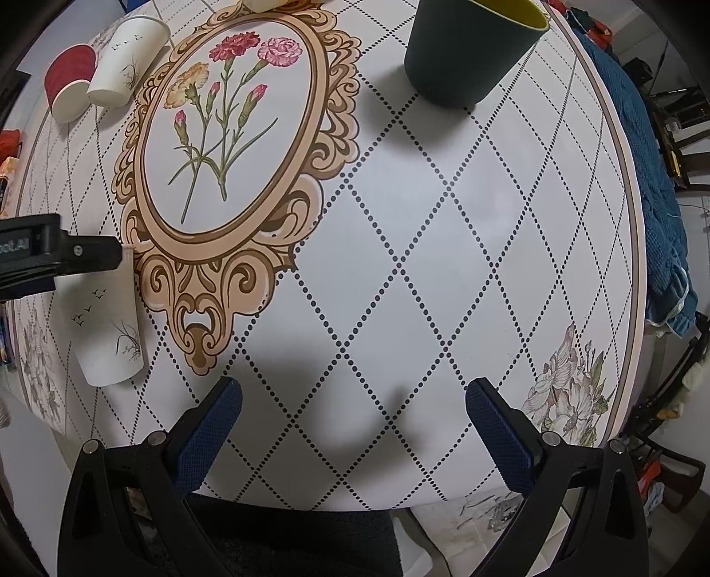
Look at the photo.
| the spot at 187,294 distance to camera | 164 mm. |
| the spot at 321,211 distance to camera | 164 mm. |
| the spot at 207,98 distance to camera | 152 mm. |
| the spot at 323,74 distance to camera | 154 mm. |
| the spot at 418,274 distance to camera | 169 mm. |
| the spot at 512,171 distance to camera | 164 mm. |
